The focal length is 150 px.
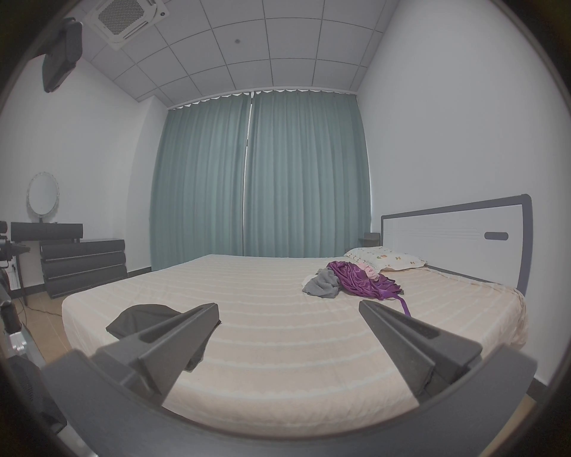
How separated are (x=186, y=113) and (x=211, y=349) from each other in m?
3.240

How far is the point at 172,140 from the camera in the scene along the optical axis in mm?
2002

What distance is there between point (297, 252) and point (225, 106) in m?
2.527

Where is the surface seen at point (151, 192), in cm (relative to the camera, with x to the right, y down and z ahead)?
(-218.7, -59.7, 198.2)

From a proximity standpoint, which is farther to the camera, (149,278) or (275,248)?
(275,248)

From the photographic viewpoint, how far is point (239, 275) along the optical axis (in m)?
0.944

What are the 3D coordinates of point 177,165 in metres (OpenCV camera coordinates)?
(-1.685, -0.985, 2.000)

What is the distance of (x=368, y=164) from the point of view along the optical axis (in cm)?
191.3

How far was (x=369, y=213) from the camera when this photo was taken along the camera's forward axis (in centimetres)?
191.9

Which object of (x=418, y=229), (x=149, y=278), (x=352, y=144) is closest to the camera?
(x=149, y=278)

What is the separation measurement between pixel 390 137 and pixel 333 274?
5.323 feet

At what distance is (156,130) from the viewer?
1.864 m

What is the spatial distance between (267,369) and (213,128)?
8.964 feet

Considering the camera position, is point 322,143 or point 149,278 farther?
point 322,143

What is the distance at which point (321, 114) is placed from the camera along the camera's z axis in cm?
192.4

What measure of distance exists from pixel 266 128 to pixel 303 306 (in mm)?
2248

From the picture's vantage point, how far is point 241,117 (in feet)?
6.444

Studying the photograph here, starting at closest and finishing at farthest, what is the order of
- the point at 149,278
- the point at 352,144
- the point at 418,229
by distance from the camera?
the point at 149,278, the point at 418,229, the point at 352,144

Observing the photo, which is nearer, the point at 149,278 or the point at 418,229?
the point at 149,278

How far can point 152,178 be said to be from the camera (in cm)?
197.4

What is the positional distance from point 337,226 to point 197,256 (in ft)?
6.447

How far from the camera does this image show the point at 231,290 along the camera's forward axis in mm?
690

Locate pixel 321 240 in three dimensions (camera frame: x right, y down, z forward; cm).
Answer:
(47.1, 15.5, 194.5)
